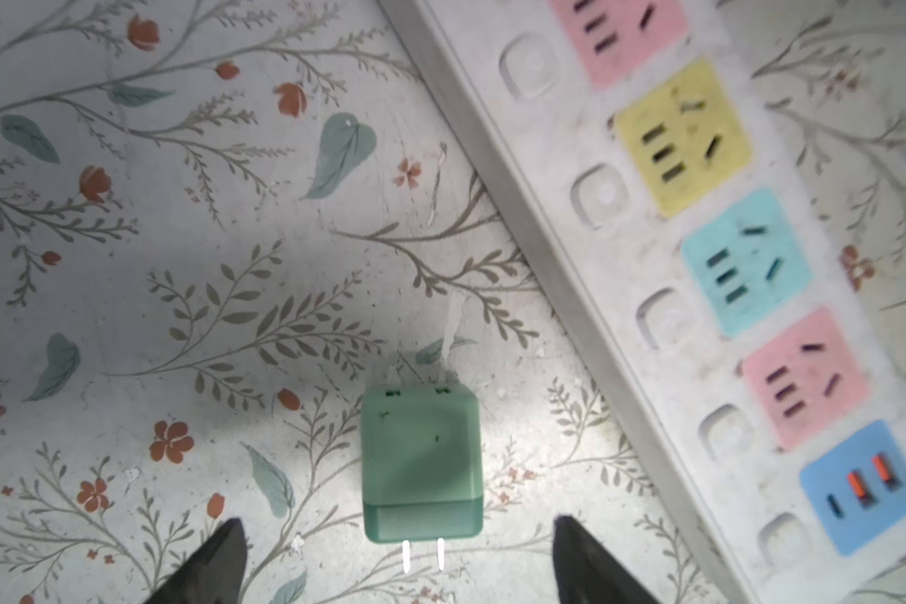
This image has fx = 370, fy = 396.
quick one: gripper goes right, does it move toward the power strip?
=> yes
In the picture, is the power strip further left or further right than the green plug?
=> right
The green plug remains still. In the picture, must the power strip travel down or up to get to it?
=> down
